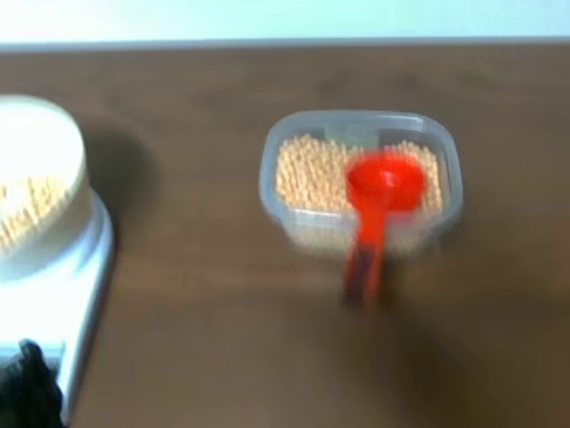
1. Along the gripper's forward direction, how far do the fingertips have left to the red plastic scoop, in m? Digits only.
0.341
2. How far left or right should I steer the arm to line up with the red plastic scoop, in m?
0.064 right
